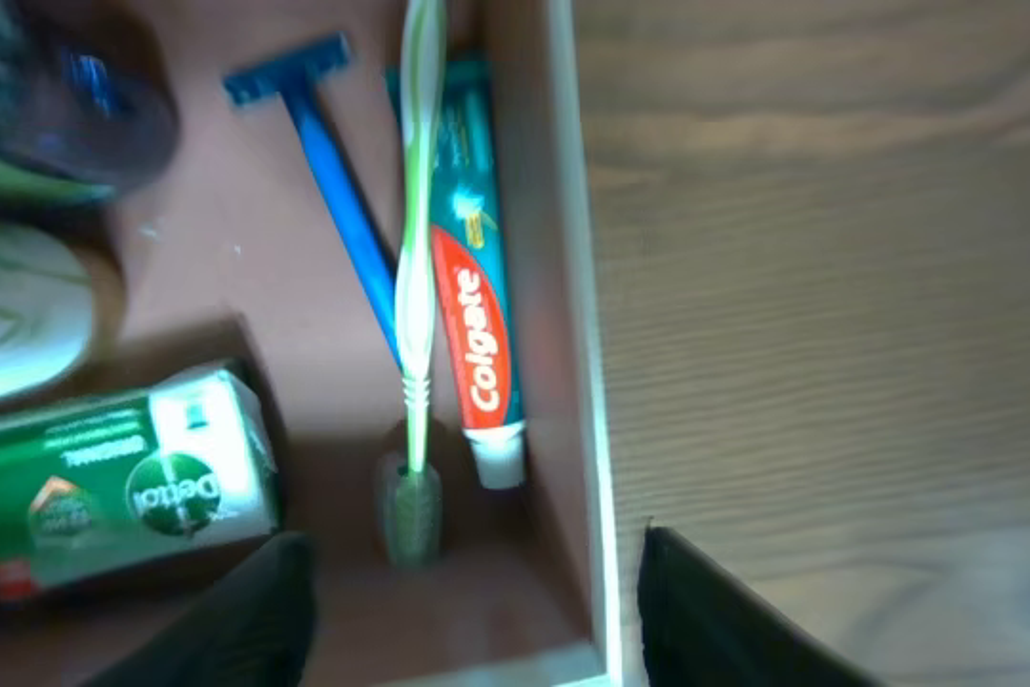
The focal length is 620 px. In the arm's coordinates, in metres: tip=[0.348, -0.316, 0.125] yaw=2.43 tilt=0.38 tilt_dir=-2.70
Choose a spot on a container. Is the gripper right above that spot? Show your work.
Container: at (498, 619)
Spot straight below the gripper: (405, 408)
Offset right in the image: about 0.023 m
Offset up in the image: about -0.053 m
Image right, in the arm's axes = (cos(yaw), sin(yaw)) = (cos(2.43), sin(2.43)) = (-0.757, 0.653)
Image up, in the arm's axes = (-sin(yaw), cos(yaw)) = (-0.653, -0.757)
Move = offset right * image right + offset up * image up = 0.023 * (-0.757, 0.653) + (-0.053) * (-0.653, -0.757) = (0.017, 0.055) m
Goal = tip + move = (0.348, -0.316) + (0.017, 0.055) = (0.365, -0.261) m
Length of the move = sqrt(0.017^2 + 0.055^2) = 0.058 m
Lined up (within 0.02 m)? 0.058 >= 0.02, so no
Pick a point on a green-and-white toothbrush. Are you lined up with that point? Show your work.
Green-and-white toothbrush: at (412, 489)
Spot straight below the gripper: (405, 408)
Offset right in the image: about 0.002 m
Offset up in the image: about -0.029 m
Image right, in the arm's axes = (cos(yaw), sin(yaw)) = (cos(2.43), sin(2.43)) = (-0.757, 0.653)
Image up, in the arm's axes = (-sin(yaw), cos(yaw)) = (-0.653, -0.757)
Move = offset right * image right + offset up * image up = 0.002 * (-0.757, 0.653) + (-0.029) * (-0.653, -0.757) = (0.017, 0.023) m
Goal = tip + move = (0.348, -0.316) + (0.017, 0.023) = (0.365, -0.293) m
Length of the move = sqrt(0.017^2 + 0.023^2) = 0.029 m
Lined up (within 0.02 m)? 0.029 >= 0.02, so no
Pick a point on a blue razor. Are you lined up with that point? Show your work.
Blue razor: at (287, 77)
Spot straight below the gripper: (405, 408)
Offset right in the image: about -0.037 m
Offset up in the image: about 0.108 m
Image right, in the arm's axes = (cos(yaw), sin(yaw)) = (cos(2.43), sin(2.43)) = (-0.757, 0.653)
Image up, in the arm's axes = (-sin(yaw), cos(yaw)) = (-0.653, -0.757)
Move = offset right * image right + offset up * image up = -0.037 * (-0.757, 0.653) + 0.108 * (-0.653, -0.757) = (-0.043, -0.106) m
Goal = tip + move = (0.348, -0.316) + (-0.043, -0.106) = (0.305, -0.422) m
Length of the move = sqrt((-0.043)^2 + (-0.106)^2) = 0.114 m
Lined up (within 0.02 m)? 0.114 >= 0.02, so no
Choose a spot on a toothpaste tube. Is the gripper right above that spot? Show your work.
Toothpaste tube: at (464, 212)
Spot straight below the gripper: (405, 408)
Offset right in the image: about 0.018 m
Offset up in the image: about 0.065 m
Image right, in the arm's axes = (cos(yaw), sin(yaw)) = (cos(2.43), sin(2.43)) = (-0.757, 0.653)
Image up, in the arm's axes = (-sin(yaw), cos(yaw)) = (-0.653, -0.757)
Move = offset right * image right + offset up * image up = 0.018 * (-0.757, 0.653) + 0.065 * (-0.653, -0.757) = (-0.056, -0.037) m
Goal = tip + move = (0.348, -0.316) + (-0.056, -0.037) = (0.292, -0.353) m
Length of the move = sqrt((-0.056)^2 + (-0.037)^2) = 0.067 m
Lined up (within 0.02 m)? 0.067 >= 0.02, so no
